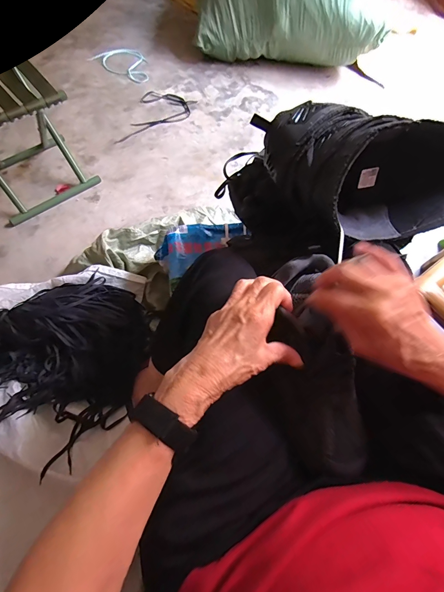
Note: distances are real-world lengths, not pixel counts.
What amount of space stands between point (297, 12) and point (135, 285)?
3.954 feet

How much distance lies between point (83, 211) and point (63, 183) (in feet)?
0.448

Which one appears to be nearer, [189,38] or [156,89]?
[156,89]

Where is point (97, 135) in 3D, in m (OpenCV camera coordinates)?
(-0.462, -0.596, 1.133)

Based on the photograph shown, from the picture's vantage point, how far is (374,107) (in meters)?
1.470

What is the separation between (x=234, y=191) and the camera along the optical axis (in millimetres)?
573

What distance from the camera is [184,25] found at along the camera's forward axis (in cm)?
153.7

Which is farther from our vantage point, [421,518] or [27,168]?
[27,168]

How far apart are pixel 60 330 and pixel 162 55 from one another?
1.338 meters

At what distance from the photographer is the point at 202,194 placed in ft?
3.451

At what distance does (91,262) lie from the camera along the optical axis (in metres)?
0.809

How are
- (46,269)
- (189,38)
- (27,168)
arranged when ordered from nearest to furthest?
(46,269) → (27,168) → (189,38)

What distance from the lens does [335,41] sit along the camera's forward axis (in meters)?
1.219

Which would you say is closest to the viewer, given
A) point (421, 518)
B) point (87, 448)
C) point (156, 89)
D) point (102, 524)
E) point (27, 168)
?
point (102, 524)

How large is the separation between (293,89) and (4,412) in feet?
5.067

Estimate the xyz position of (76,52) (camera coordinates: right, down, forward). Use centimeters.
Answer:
(-63.9, -106.8, 133.8)

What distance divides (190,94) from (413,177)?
114.0cm

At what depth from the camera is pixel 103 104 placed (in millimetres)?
1221

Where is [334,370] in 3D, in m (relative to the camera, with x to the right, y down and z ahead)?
(0.119, 0.078, 0.322)

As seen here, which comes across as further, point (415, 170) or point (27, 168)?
point (27, 168)

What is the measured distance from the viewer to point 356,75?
4.502 ft

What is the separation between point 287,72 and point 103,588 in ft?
5.615

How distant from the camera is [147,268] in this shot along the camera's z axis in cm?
84.5
